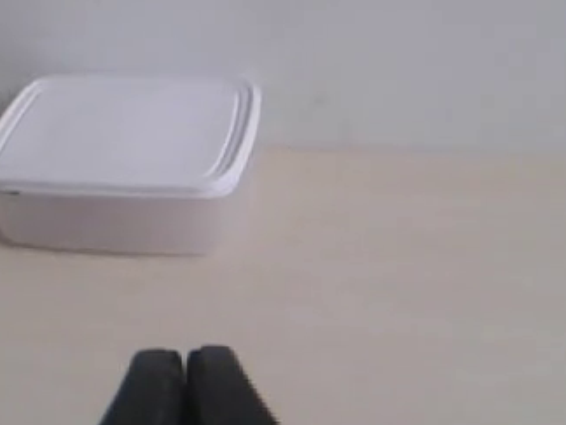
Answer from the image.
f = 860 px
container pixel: <123, 158>
